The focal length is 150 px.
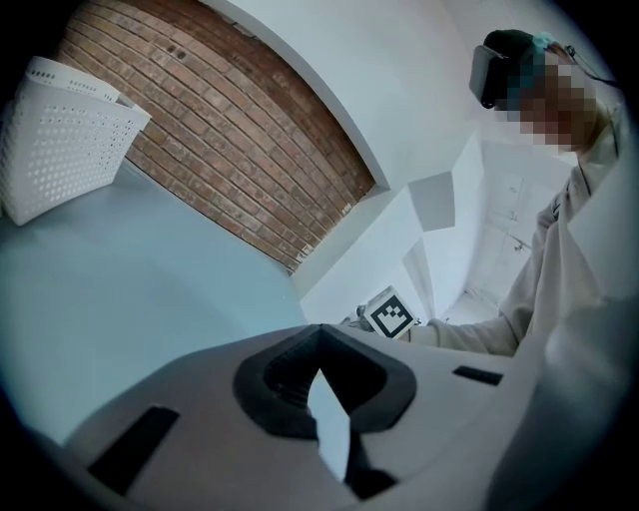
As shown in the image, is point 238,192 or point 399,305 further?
point 238,192

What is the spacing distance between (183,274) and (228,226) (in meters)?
0.37

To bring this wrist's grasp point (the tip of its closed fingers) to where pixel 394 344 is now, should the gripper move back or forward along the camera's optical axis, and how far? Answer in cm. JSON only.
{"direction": "back", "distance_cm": 4.3}

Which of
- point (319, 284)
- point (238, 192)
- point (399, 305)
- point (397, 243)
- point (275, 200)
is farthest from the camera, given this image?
point (397, 243)

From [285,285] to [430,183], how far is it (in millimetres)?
824

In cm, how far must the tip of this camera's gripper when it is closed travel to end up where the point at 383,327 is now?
14.4

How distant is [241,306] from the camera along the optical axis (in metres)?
0.35

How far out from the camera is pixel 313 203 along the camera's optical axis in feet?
2.32

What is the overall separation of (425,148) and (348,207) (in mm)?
572

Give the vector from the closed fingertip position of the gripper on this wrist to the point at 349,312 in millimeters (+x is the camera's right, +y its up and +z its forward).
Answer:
(180, -329, 782)

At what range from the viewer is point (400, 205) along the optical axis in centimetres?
68.2

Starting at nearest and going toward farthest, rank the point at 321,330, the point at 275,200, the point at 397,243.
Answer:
the point at 321,330 < the point at 275,200 < the point at 397,243

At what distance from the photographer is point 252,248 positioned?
0.67m

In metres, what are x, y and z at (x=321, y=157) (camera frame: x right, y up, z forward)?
(0.010, 0.426, 0.613)

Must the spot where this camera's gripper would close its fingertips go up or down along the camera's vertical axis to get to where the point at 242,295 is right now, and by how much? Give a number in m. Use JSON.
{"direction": "down", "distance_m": 0.071}

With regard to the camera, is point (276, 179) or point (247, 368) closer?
point (247, 368)

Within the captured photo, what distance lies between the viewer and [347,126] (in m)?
0.50

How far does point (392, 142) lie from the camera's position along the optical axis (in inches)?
22.00

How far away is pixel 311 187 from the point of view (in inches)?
26.13

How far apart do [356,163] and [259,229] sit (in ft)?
1.91

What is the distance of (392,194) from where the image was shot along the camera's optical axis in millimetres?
664

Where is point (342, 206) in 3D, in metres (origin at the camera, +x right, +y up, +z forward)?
(0.124, 0.245, 0.783)

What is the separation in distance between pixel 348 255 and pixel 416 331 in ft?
1.64

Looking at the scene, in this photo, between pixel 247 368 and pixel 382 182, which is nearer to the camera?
pixel 247 368

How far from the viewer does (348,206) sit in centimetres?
79.9

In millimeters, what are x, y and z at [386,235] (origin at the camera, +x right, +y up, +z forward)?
(344, 86, 732)

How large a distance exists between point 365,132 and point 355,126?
5.1 centimetres
